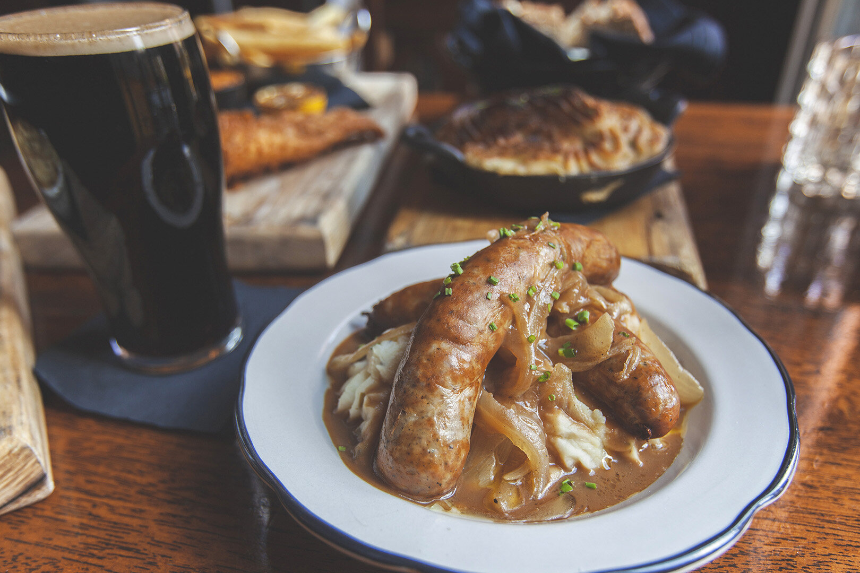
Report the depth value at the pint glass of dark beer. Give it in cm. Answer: I'd estimate 32.6cm.
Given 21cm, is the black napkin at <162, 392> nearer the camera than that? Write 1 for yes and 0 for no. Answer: 0
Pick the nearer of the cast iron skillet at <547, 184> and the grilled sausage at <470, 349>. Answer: the grilled sausage
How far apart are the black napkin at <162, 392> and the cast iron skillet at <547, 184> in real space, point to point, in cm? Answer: Just about 27.6cm.
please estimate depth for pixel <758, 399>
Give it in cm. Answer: 29.5cm or so.
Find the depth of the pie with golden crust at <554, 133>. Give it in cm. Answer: It's roughly 50.7cm from the lens.
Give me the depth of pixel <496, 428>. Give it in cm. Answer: 29.1cm or so.
